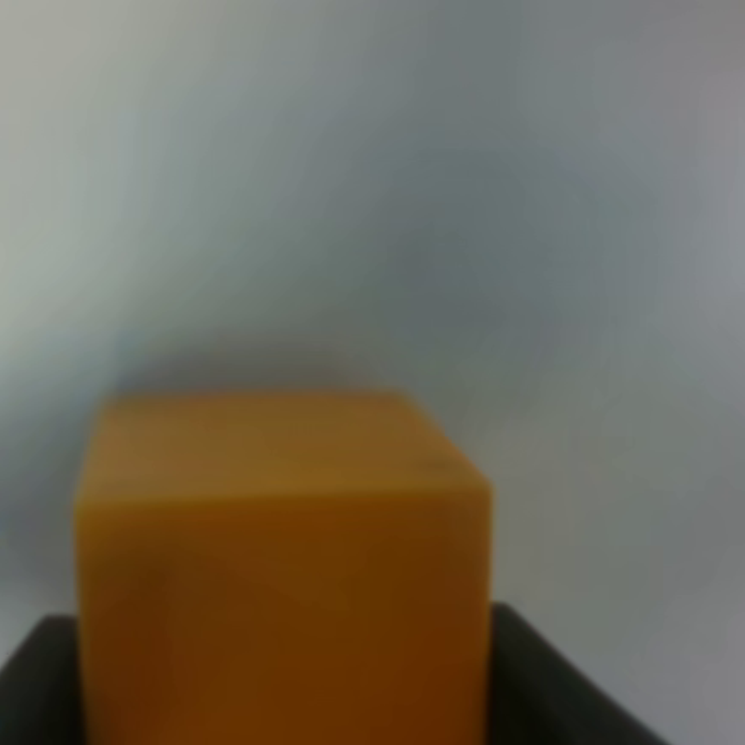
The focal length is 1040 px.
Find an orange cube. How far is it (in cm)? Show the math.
Pixel: (285, 546)
Endpoints: (80, 605), (486, 605)
Apparent size = 486 - 80 = 406 px
True size ~ 4.0 cm
Depth = focal length * true size / apparent size = 1040 * 4.0 / 406 = 10.2 cm
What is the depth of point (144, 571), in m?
0.10
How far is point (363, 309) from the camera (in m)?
0.14
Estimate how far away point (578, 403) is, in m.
0.15
